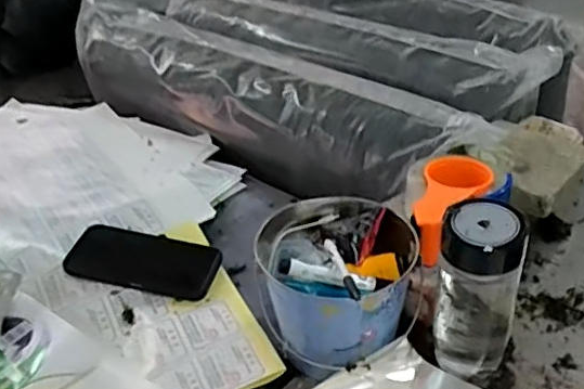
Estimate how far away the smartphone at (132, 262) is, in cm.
72.9
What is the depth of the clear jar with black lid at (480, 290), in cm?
59.6
